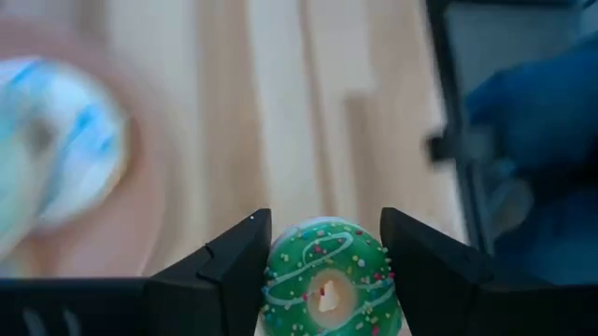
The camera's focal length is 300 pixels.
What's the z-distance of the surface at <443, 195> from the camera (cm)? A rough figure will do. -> Somewhere near 22 centimeters.
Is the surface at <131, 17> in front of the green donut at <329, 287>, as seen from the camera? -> nope
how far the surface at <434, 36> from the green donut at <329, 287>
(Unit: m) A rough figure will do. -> I'd say 0.23 meters.
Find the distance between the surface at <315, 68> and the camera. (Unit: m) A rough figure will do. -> Roughly 0.21 meters from the viewpoint.
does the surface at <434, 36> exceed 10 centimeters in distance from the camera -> yep
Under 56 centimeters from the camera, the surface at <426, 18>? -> yep
